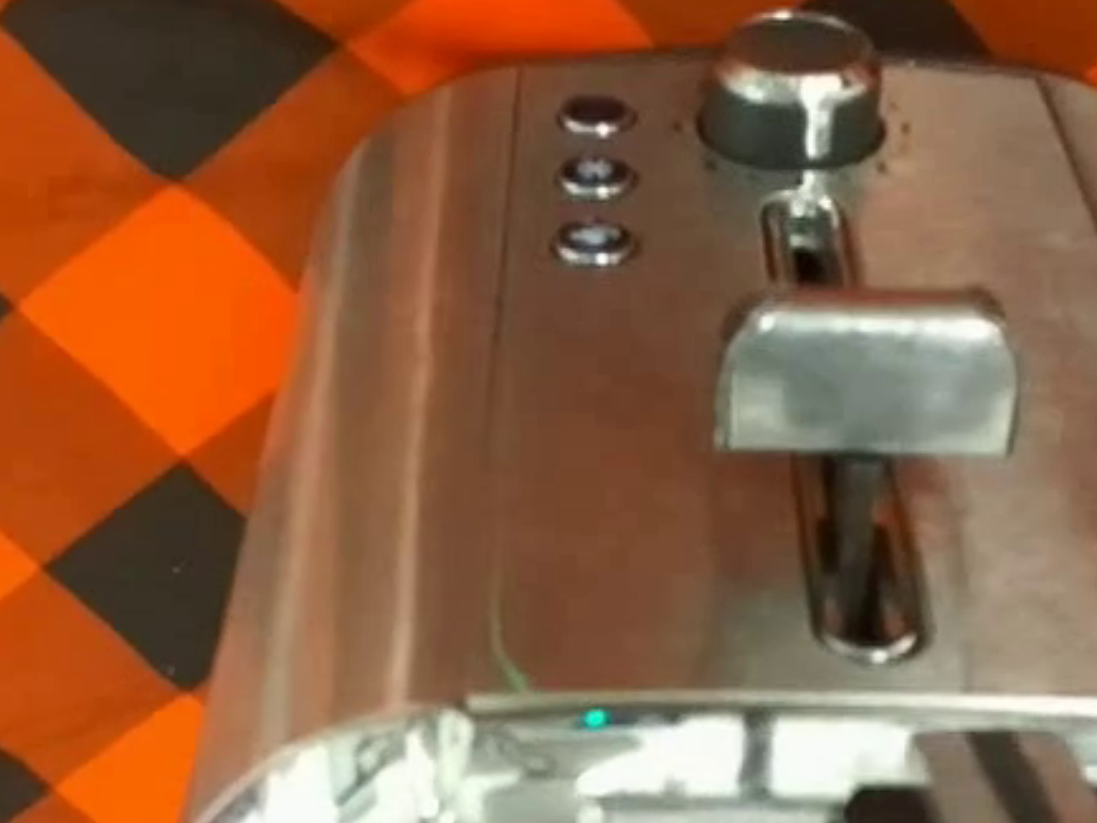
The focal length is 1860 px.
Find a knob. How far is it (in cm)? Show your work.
Location: (794, 72)
Endpoints: (705, 89), (877, 89)
Size in pixels = 877 - 705 = 172 px
True size: about 2.4 cm
Distance from the camera = focal length * true size / size in pixels = 1860 * 2.4 / 172 = 26.0 cm
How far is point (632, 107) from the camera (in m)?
0.275
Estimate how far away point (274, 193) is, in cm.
32.2
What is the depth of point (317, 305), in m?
0.267
